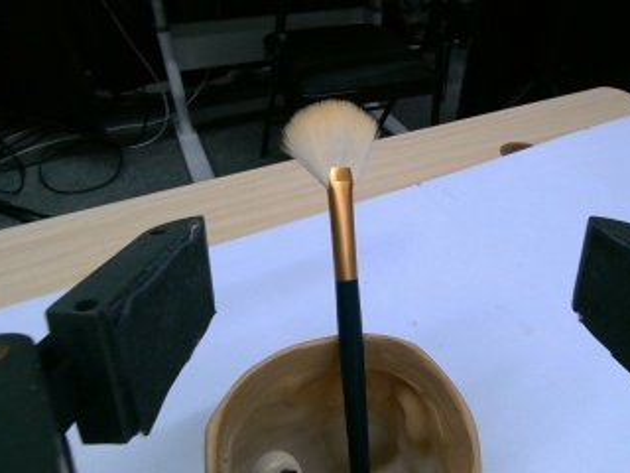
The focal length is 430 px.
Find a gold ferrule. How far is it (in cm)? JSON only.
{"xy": [339, 190], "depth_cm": 11.9}
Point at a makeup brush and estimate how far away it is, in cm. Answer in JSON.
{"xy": [331, 131], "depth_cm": 11.6}
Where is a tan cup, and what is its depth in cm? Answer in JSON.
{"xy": [278, 412], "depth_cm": 15.0}
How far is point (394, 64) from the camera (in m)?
1.064
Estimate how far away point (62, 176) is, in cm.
131.5
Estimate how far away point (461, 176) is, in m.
0.347
